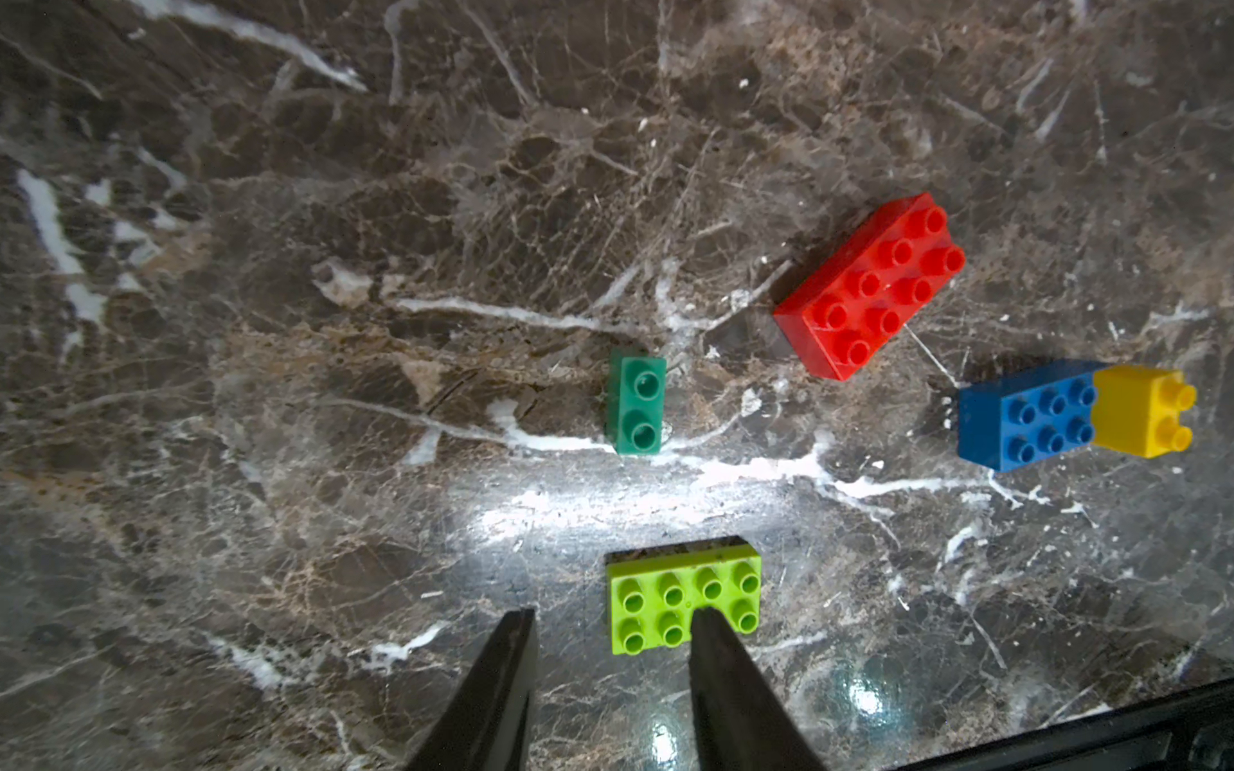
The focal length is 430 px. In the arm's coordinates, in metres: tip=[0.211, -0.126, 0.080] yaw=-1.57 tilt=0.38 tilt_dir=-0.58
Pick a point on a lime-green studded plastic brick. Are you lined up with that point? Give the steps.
Lime-green studded plastic brick: pixel (660, 593)
Going straight down, the gripper lands at: (570, 495)
Gap right in the image ≈ 0.033 m
Gap up in the image ≈ -0.038 m
Image right, in the arm's axes = (cos(yaw), sin(yaw)) = (cos(-1.57), sin(-1.57)) = (0.001, -1.000)
Image up, in the arm's axes = (-sin(yaw), cos(yaw)) = (1.000, 0.001)
Move = gap right · image right + gap up · image up = 0.033 · (0.001, -1.000) + (-0.038) · (1.000, 0.001) = (-0.038, -0.033) m
Goal = tip + move = (0.211, -0.126) + (-0.038, -0.033) = (0.173, -0.159) m
Distance to move = √((-0.038)² + (-0.033)²) = 0.050 m
Lined up (within 0.02 m)? 0.050 ≥ 0.02, so no
